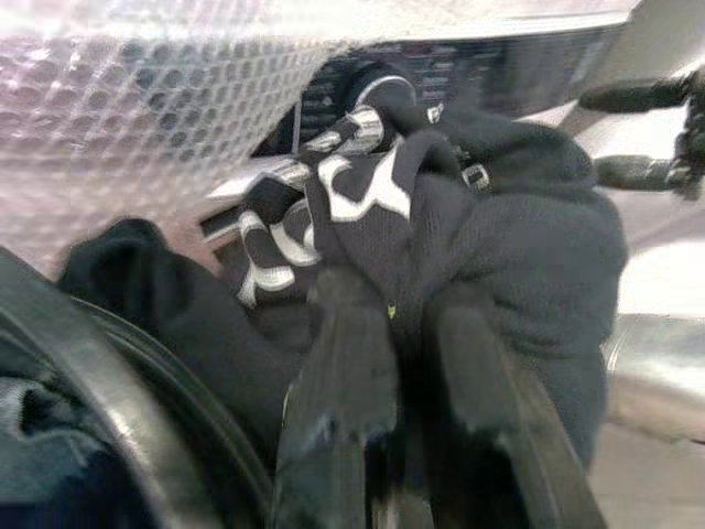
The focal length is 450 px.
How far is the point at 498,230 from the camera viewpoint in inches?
3.79

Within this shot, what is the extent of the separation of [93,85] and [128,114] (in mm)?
18

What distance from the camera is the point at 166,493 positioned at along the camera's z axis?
0.263 ft

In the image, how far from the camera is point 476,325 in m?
0.07

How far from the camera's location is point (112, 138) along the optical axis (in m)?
0.17

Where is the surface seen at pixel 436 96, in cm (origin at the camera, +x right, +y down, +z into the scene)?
(6.1, -12.8, 34.4)

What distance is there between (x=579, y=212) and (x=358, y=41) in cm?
17.0

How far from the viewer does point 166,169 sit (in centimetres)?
19.6

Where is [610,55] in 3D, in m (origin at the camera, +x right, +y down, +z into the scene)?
(0.244, -0.200, 0.429)

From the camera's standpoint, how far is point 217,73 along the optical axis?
0.586 feet

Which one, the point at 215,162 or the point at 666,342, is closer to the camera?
the point at 215,162

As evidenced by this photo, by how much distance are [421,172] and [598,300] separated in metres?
0.05

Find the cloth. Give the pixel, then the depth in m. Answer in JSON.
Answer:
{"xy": [518, 254], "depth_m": 0.096}

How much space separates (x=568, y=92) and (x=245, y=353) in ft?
1.47

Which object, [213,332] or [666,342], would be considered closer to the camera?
[213,332]

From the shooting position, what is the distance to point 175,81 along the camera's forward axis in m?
0.17

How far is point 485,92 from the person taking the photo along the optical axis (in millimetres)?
371

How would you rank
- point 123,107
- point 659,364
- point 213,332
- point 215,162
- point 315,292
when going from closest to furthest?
1. point 315,292
2. point 213,332
3. point 123,107
4. point 215,162
5. point 659,364
